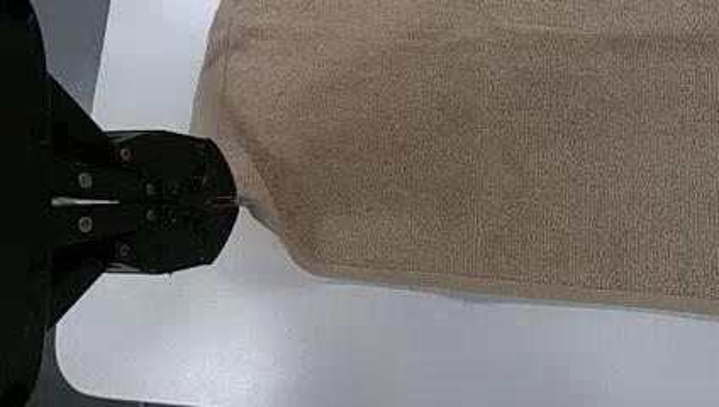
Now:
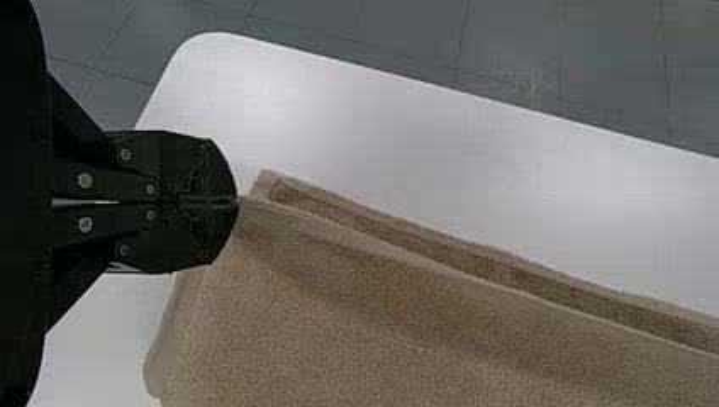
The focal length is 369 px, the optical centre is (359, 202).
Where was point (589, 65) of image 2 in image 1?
out of view
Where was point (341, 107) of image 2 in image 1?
out of view
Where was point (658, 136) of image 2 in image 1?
out of view
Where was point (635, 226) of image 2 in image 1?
out of view
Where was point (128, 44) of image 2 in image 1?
out of view
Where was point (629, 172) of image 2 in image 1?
out of view
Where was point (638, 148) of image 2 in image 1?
out of view
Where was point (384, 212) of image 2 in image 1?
out of view
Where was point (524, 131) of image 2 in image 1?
out of view
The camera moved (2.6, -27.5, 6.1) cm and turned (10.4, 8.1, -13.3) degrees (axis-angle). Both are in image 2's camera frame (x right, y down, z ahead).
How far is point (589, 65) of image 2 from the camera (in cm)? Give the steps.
In image 1: out of view, so can't triangulate
Depth by eye ≈ 146.0 cm
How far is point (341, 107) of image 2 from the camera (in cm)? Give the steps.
In image 1: out of view, so can't triangulate
Depth by eye ≈ 31.6 cm
